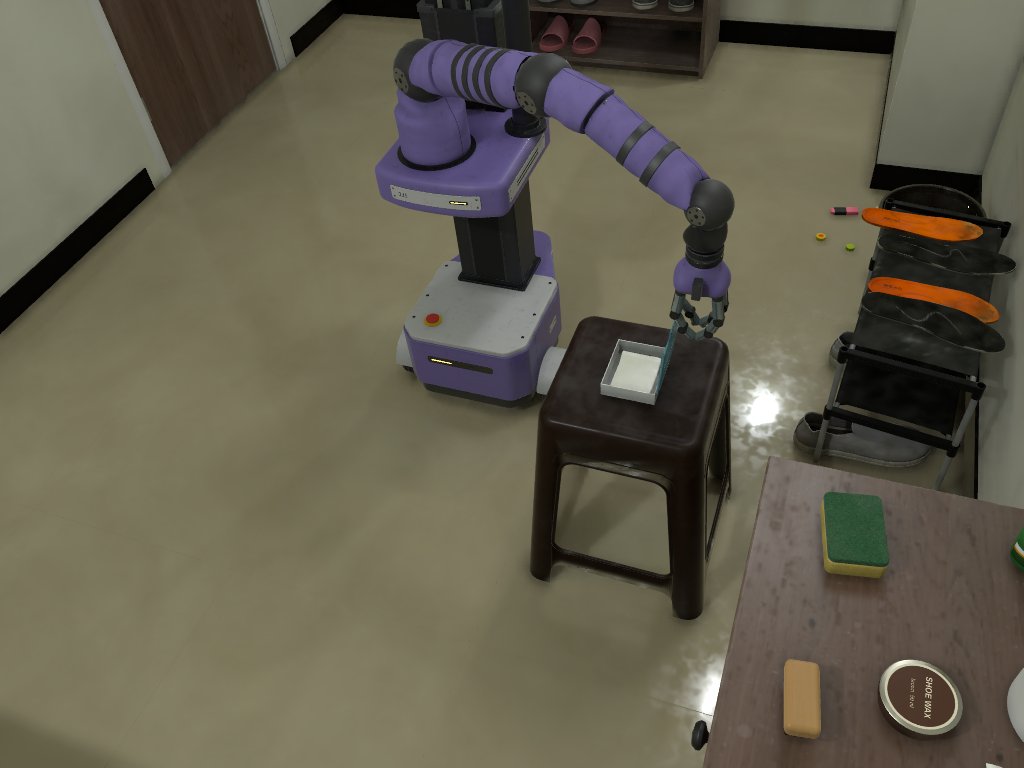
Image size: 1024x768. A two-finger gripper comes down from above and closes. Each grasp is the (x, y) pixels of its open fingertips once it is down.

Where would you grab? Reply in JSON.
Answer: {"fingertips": [[812, 535], [890, 542]]}

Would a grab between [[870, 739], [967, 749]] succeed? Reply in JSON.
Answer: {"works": false, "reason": "slips"}

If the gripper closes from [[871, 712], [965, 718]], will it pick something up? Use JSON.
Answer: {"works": true}

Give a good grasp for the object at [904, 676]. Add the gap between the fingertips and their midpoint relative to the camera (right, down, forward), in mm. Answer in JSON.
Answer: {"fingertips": [[873, 677], [960, 732]], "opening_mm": 90, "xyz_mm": [408, 323, 882]}

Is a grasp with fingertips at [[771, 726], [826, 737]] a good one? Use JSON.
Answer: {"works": true}

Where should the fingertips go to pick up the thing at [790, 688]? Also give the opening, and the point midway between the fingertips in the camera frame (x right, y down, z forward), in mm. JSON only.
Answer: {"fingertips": [[770, 701], [826, 710]], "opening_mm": 54, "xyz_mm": [291, 328, 887]}

